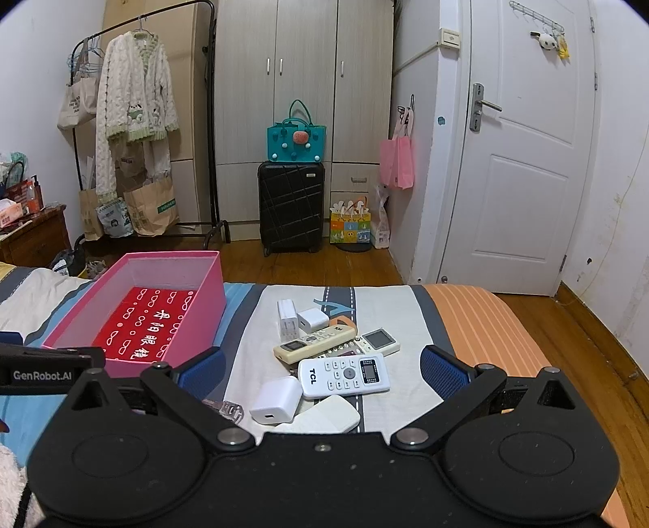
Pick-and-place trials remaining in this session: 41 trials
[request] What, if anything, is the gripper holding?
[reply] The gripper is not holding anything.
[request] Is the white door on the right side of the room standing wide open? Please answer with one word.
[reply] No
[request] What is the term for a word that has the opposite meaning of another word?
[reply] An antonym
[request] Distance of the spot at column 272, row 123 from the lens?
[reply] about 5.2 feet
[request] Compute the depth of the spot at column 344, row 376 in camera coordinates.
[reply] about 1.3 feet
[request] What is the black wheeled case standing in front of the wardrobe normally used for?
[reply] It is normally used for carrying clothes and belongings when travelling.
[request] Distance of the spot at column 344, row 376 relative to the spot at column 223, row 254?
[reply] about 5.0 feet
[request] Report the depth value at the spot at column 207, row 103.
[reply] about 5.2 feet
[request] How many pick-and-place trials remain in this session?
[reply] 41 trials
